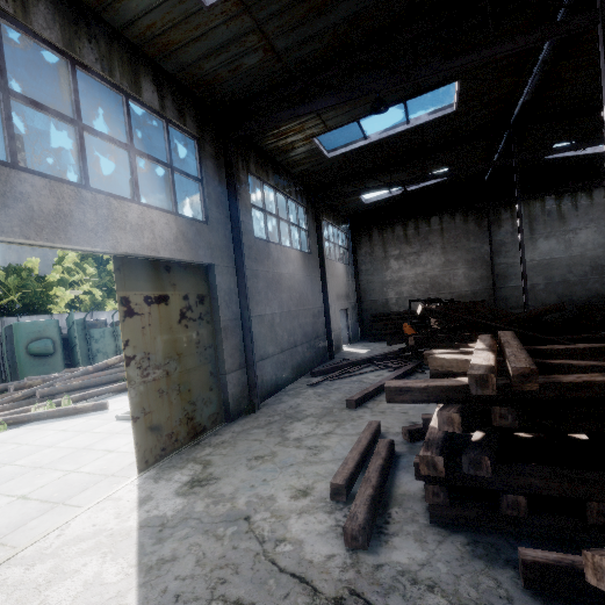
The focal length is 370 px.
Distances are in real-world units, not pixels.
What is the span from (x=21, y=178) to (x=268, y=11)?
539 cm

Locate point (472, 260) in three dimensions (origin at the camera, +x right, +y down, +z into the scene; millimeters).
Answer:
(10007, -2401, 22869)

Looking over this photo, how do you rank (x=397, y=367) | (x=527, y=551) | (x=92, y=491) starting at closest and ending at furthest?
(x=527, y=551) → (x=92, y=491) → (x=397, y=367)

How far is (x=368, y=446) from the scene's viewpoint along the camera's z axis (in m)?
6.30

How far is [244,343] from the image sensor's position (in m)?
9.86

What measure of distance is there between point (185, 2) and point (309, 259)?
33.9 ft

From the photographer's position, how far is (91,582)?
12.1 ft

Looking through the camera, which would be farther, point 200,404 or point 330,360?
point 330,360

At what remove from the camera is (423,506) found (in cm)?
468

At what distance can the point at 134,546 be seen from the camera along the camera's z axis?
13.9 ft

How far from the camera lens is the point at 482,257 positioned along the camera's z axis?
2269 cm

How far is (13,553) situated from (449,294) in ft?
75.7

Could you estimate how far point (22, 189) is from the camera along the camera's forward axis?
15.5 ft

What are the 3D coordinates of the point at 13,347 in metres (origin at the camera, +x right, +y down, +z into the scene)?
(-13.97, 2.21, 17.04)

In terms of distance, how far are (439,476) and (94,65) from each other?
313 inches

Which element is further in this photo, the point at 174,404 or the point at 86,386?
the point at 86,386

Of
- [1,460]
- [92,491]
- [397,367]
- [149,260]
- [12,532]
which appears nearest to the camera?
[12,532]

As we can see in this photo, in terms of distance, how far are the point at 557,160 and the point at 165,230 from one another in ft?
66.5

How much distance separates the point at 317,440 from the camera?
723cm

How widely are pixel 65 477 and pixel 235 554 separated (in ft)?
15.0

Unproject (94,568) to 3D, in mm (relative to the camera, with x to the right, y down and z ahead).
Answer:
(-2331, 2987, 3888)

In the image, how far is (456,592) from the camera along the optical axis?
329 cm

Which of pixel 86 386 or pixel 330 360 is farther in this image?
pixel 330 360
